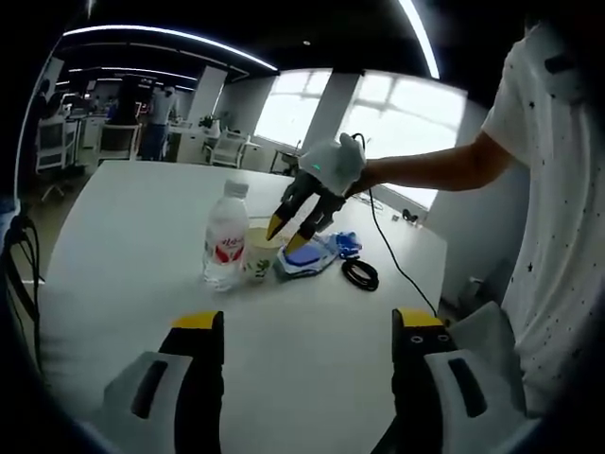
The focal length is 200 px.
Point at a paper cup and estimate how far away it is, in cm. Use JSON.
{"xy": [261, 251], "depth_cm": 30.9}
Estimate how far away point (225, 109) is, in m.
5.281
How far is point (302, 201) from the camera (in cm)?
31.2
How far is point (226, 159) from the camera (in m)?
2.814
